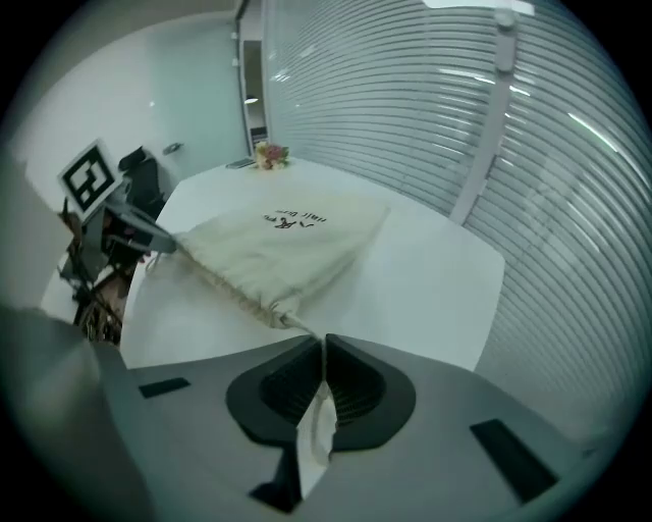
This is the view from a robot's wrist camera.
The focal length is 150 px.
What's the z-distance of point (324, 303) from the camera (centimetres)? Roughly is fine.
Maybe 15 centimetres.
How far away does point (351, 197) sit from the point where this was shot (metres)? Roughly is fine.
Approximately 0.32 metres.
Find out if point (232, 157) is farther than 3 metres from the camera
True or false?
False
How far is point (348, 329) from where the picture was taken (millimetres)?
The camera is 134 millimetres from point (348, 329).
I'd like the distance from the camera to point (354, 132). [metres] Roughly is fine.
0.39 metres.
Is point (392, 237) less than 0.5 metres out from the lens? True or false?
True
